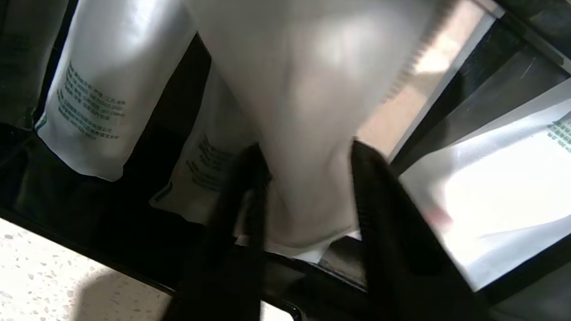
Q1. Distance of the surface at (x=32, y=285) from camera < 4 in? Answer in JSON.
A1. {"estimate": false}

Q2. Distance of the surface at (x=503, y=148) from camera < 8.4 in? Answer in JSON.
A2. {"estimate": true}

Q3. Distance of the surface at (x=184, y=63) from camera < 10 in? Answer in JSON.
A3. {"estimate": true}

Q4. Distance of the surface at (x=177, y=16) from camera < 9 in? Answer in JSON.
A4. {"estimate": true}

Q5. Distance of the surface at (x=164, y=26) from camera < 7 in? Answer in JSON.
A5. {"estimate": true}

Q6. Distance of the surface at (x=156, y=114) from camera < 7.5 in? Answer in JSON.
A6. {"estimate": true}

